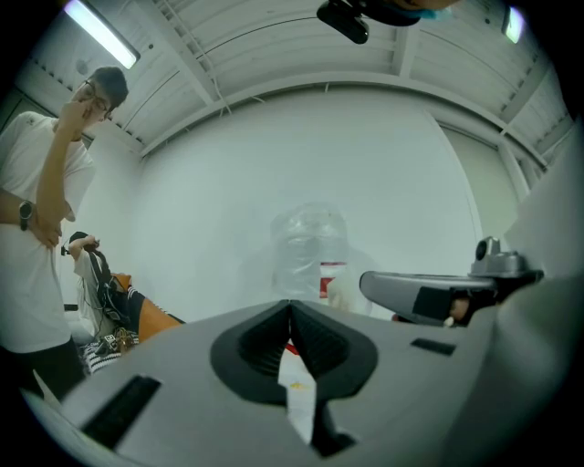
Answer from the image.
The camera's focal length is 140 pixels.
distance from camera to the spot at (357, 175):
71.3 centimeters
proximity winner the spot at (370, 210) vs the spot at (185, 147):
The spot at (370, 210)
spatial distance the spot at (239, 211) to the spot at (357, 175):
73.9 centimeters
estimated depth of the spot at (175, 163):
123.0 centimeters
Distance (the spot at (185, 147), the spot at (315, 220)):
190.4 centimeters
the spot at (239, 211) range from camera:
83.1 centimeters
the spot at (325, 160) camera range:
78.2 centimeters
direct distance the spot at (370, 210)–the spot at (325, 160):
41.0 centimeters
